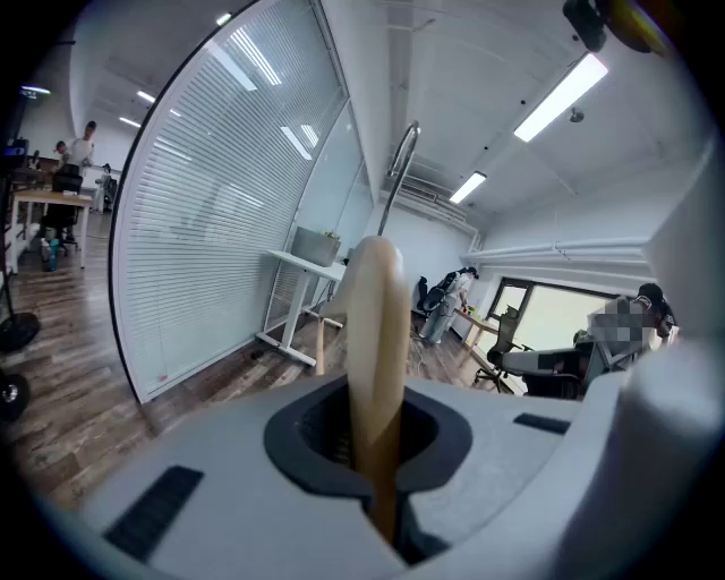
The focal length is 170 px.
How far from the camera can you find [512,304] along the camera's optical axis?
2.887 meters

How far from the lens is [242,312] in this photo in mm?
1115

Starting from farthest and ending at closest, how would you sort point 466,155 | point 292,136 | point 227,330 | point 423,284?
1. point 423,284
2. point 466,155
3. point 227,330
4. point 292,136

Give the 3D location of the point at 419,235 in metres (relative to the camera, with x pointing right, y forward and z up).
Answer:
(1.627, 4.579, 1.418)

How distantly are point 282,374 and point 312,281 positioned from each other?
1.355 metres

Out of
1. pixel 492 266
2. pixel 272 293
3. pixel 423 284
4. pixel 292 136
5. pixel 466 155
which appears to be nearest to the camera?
pixel 292 136

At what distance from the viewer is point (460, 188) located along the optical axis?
257.8cm

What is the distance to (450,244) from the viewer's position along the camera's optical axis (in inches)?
177.54

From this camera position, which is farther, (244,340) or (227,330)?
(244,340)

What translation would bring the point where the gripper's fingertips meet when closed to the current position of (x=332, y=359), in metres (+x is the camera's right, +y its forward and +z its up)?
(-0.292, 1.437, -0.664)

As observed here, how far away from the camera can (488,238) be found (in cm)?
382.2

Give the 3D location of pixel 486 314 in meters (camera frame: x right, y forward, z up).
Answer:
(2.926, 3.468, -0.689)

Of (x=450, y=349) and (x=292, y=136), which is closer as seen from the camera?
(x=292, y=136)

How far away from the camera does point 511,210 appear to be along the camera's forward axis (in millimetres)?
2964

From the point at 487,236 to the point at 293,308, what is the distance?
4965mm

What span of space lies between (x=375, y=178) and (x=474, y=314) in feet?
10.996

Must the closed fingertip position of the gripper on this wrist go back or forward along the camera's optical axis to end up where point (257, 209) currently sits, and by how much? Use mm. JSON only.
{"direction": "forward", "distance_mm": 799}

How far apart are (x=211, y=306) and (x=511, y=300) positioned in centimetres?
460.5

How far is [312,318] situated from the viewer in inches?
86.16

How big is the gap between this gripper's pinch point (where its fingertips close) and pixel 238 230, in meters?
1.086

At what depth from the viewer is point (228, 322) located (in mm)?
985

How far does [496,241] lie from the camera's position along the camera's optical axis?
3430 millimetres

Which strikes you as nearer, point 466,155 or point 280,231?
point 280,231

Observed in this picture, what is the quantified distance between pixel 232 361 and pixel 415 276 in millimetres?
4491

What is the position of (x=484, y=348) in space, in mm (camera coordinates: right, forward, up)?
(2747, 3231, -1425)

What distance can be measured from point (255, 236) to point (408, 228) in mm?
4310

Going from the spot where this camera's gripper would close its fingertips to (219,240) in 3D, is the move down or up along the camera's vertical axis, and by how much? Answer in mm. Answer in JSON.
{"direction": "up", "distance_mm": 288}
